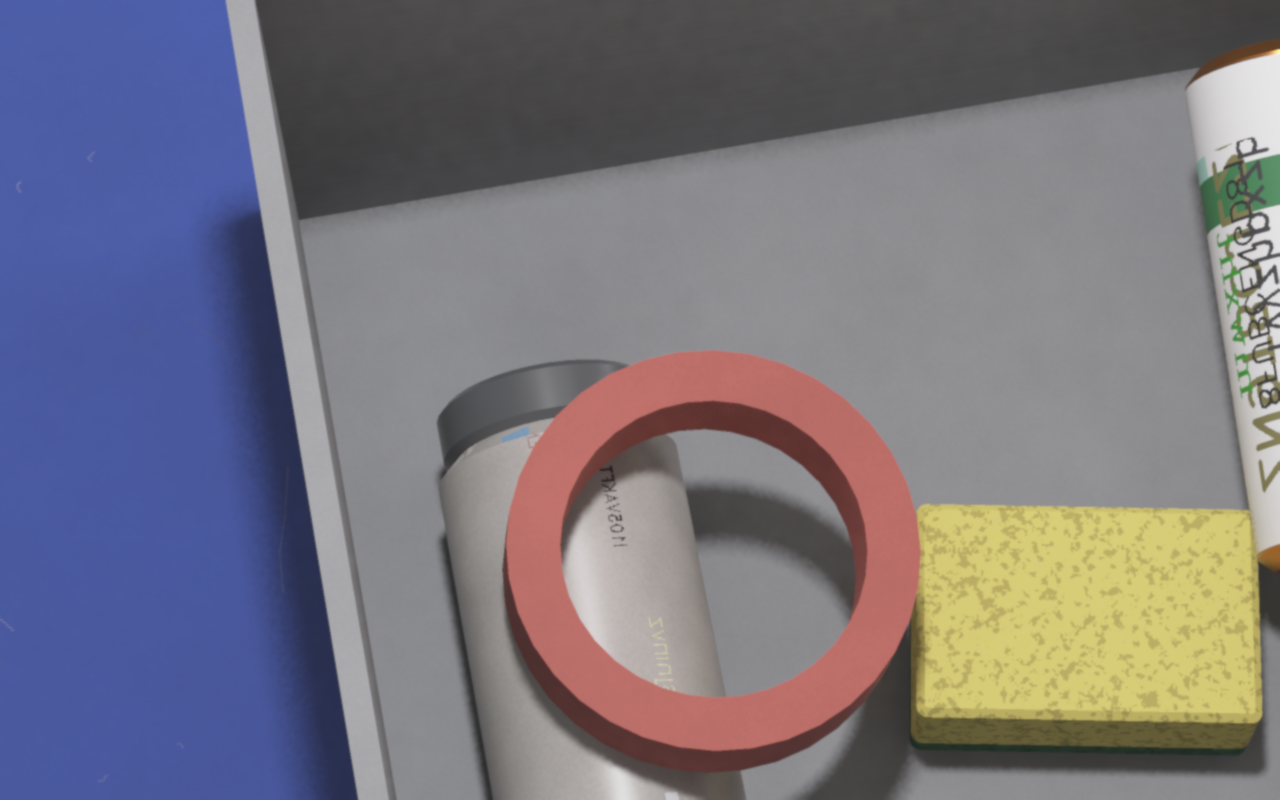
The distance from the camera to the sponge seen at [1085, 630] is 111.6 cm.
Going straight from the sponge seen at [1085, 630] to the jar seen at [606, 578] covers 12.6 cm.
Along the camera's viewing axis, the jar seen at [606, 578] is 109.2 cm out.
